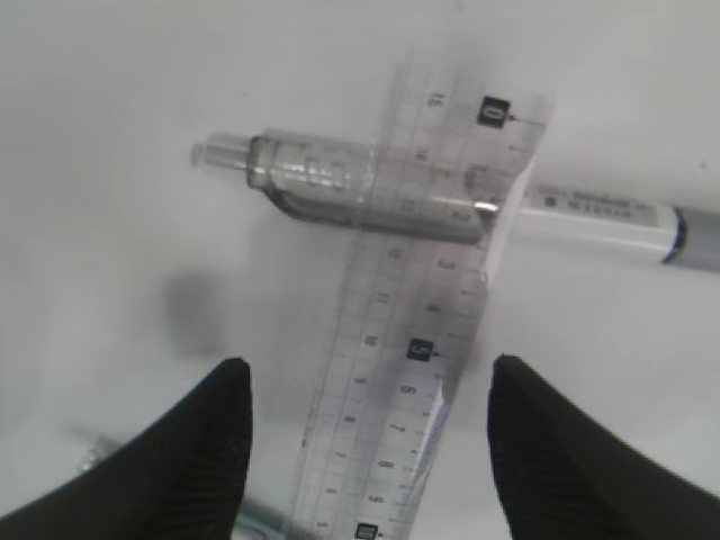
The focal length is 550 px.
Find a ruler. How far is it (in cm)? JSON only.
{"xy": [458, 140], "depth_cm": 10.6}
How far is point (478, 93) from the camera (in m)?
0.106
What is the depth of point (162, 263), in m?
0.123
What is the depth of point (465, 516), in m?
0.144
